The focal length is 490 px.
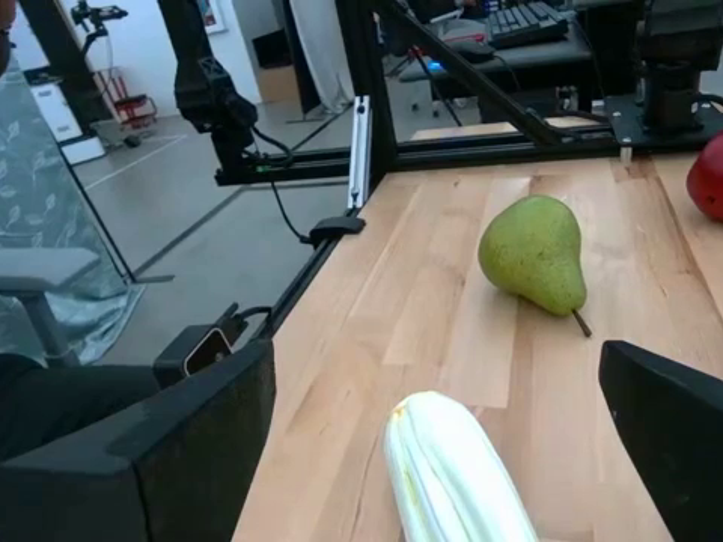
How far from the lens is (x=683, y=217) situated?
0.429 meters

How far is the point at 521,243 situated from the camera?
34.5cm

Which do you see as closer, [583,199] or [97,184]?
[583,199]

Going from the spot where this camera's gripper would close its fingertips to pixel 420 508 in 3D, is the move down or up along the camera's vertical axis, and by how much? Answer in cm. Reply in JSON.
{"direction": "down", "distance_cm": 8.6}

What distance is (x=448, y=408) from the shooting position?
24.6cm

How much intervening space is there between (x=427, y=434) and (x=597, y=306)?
193 mm

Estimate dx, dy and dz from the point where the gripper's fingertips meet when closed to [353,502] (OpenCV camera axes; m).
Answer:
(-0.023, 0.106, 0.157)

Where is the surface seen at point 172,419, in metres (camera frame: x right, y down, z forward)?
(-0.026, 0.021, 0.071)

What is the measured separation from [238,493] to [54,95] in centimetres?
478.4

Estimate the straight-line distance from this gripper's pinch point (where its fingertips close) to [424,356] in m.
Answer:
0.248

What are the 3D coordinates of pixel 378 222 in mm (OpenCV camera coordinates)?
(20, -55, 552)

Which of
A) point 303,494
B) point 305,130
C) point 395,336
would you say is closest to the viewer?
point 303,494

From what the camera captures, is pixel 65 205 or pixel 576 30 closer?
pixel 576 30

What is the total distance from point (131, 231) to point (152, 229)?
0.454 feet

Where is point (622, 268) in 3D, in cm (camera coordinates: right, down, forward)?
(21.4, -0.2, 38.5)

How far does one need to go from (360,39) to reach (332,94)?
12.326ft

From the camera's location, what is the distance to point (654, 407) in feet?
0.277

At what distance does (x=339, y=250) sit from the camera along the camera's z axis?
516mm

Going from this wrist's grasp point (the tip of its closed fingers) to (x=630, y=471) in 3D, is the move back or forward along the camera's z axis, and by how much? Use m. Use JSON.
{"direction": "forward", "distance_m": 0.133}

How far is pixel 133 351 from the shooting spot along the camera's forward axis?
6.065 feet

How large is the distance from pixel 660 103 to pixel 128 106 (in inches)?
189.51

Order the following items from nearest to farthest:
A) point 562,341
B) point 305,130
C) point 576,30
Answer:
1. point 562,341
2. point 576,30
3. point 305,130

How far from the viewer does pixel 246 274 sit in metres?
2.157

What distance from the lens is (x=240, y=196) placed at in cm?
302.9

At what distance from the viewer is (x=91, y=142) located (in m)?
4.275

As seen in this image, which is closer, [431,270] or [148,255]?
[431,270]

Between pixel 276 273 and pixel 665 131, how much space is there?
172.7 cm
